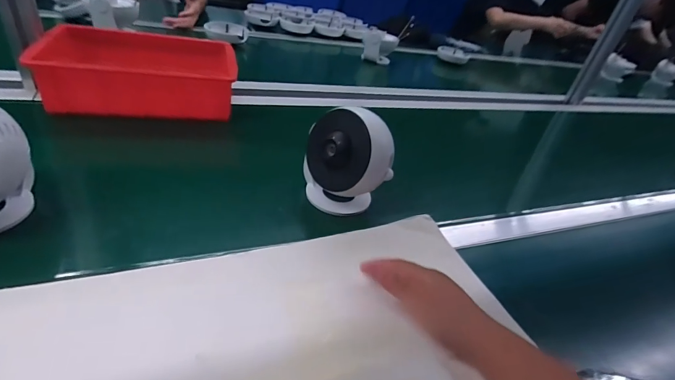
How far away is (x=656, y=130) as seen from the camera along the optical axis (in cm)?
98.6

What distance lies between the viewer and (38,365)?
26.5cm

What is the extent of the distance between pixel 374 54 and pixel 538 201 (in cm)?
74.9

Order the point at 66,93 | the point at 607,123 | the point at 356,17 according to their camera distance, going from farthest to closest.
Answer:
the point at 356,17 > the point at 607,123 > the point at 66,93

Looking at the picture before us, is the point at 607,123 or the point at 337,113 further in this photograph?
the point at 607,123

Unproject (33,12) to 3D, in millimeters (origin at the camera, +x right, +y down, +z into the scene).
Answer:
(-475, -278, 560)

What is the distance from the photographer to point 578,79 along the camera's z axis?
1.070 metres

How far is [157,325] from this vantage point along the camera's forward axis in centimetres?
32.1

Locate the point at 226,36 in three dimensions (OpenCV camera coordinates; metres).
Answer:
(-0.298, -0.413, 0.962)

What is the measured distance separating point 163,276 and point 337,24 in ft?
3.908

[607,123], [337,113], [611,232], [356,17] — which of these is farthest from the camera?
[356,17]

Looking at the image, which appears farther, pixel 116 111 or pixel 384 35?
pixel 384 35

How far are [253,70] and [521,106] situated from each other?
861 millimetres

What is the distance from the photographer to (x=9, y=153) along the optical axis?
346mm

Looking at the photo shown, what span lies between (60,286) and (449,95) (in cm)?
107.7

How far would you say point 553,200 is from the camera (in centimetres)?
119.8

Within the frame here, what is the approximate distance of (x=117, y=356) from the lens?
0.943ft

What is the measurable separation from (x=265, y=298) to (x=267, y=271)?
3.0 centimetres

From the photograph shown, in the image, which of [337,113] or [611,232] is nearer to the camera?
[337,113]

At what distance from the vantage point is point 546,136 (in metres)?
1.186

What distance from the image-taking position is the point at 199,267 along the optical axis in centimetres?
37.2

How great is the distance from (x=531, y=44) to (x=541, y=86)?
2.122 feet

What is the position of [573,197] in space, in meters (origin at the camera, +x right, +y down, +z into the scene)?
(0.758, 0.023, 1.148)
